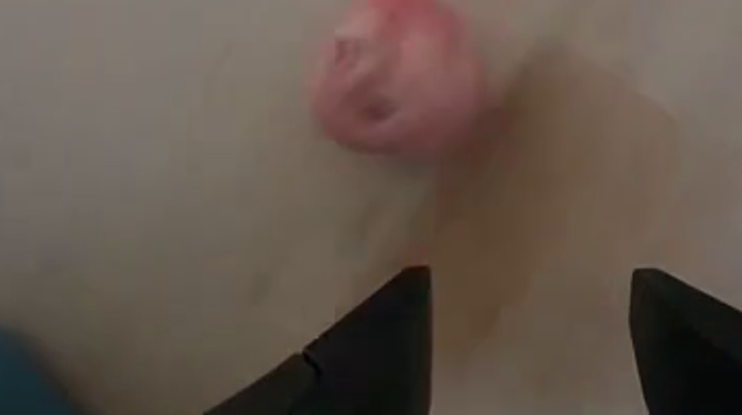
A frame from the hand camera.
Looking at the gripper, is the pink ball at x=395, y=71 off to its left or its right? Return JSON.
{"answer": "left"}
